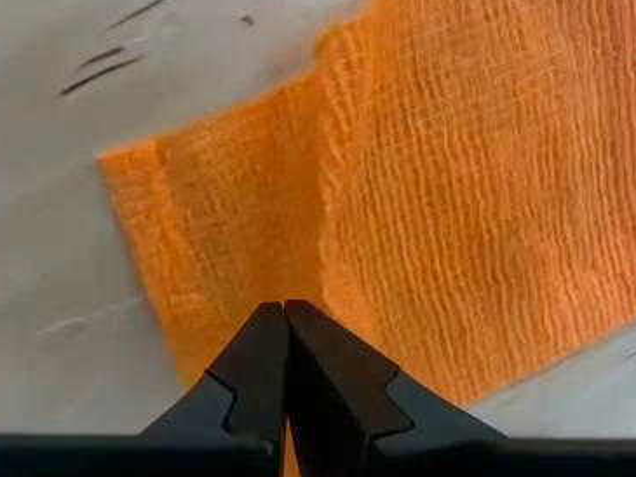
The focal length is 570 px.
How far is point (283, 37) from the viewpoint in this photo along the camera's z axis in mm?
111

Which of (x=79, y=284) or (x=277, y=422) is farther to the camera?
(x=79, y=284)

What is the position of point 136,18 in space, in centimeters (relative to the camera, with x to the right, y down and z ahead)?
(-3.3, -4.1, 9.9)

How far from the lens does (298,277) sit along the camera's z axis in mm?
124

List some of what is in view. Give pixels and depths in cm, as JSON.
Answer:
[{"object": "orange fabric", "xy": [511, 173], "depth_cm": 14.1}]

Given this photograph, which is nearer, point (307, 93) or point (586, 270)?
point (307, 93)

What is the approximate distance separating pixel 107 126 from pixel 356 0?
0.056 metres

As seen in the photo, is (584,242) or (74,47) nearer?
(74,47)

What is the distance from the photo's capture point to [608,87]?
5.73 inches

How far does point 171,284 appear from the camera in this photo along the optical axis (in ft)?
0.375

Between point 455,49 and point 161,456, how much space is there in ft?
0.377

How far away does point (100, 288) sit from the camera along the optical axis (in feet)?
0.354

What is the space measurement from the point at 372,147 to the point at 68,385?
3.20 inches

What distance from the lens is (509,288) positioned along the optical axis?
148mm

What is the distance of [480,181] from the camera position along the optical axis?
138 millimetres

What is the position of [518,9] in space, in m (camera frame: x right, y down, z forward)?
(0.043, -0.050, 0.130)

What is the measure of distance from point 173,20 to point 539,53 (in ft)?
0.273

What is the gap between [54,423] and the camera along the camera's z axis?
0.111m
